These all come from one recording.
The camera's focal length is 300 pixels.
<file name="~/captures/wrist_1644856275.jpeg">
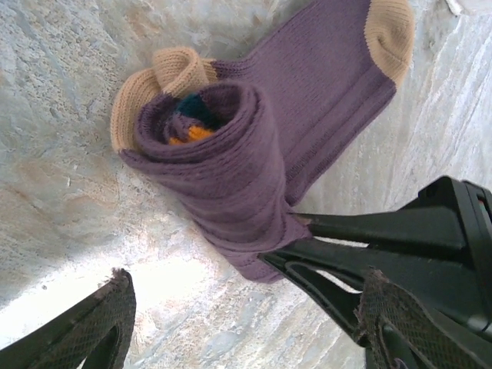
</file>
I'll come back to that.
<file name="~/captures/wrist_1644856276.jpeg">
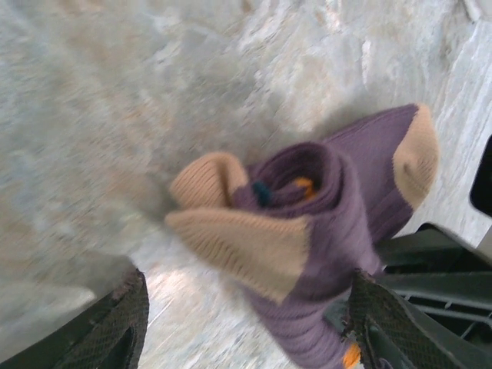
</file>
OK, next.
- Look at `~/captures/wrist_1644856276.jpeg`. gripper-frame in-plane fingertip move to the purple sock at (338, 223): right: 1 inch, up: 1 inch
